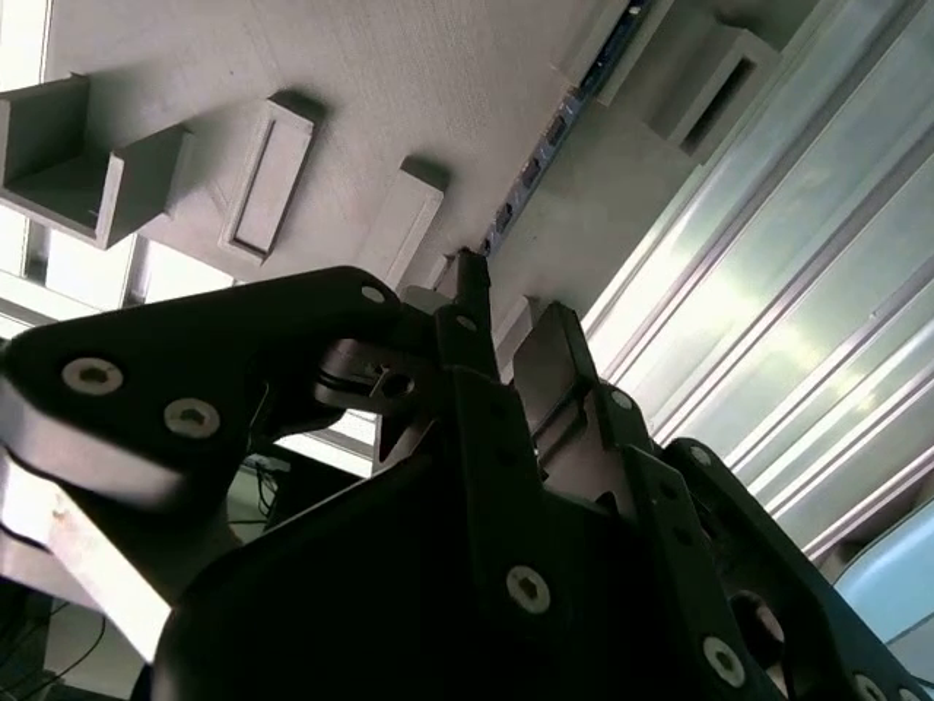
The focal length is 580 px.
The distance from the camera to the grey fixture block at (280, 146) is 0.190 m.
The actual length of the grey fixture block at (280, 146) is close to 0.060 m.
